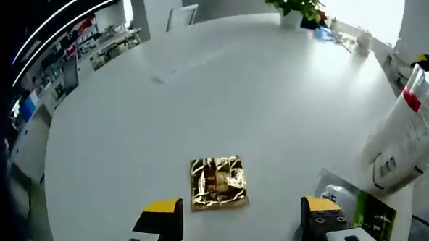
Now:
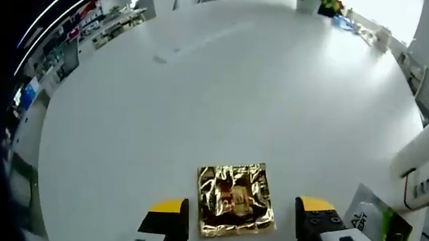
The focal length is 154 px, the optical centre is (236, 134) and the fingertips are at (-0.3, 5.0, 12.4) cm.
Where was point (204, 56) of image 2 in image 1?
[196, 76]
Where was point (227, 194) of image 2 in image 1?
[212, 177]
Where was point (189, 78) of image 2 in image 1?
[183, 95]
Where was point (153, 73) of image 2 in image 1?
[152, 92]
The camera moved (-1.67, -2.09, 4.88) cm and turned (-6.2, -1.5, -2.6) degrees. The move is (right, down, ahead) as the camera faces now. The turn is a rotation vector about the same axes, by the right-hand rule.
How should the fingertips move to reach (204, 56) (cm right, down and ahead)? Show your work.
Same point in image 1: (196, 76)
Lens distortion: too large to triangulate
Estimated depth ≈ 24.1 cm
Right of the camera ≈ -5.7 cm
Down from the camera ≈ -13.7 cm
Offset = (right, down, depth) − fingertips = (-5.7, -13.7, 24.1) − (-0.3, 5.0, 12.4) = (-5.4, -18.7, 11.7) cm
Would the fingertips close on that exact spot? no
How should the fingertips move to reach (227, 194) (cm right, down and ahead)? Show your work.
Same point in image 1: (212, 177)
Lens distortion: small
Without the rotation = (212, 177) rotated by (6.2, 1.5, 2.6) degrees = (215, 158)
Parallax in y = 158 − 194 = -36 px
Pixels from centre = 158 − 134 = 24 px
Depth = (focal length × move down − pixels from centre × move ahead) ÷ parallax = (154 × (-2.09) − 24 × 4.88) ÷ (-36) = (-321.86 − 117.12) ÷ (-36) = -438.98 ÷ (-36) = 12.2 cm
Right of the camera ≈ -0.8 cm
Down from the camera ≈ 5.0 cm
Offset = (right, down, depth) − fingertips = (-0.8, 5.0, 12.2) − (-0.3, 5.0, 12.4) = (-0.5, 0.0, -0.2) cm
Would the fingertips close on that exact spot? yes
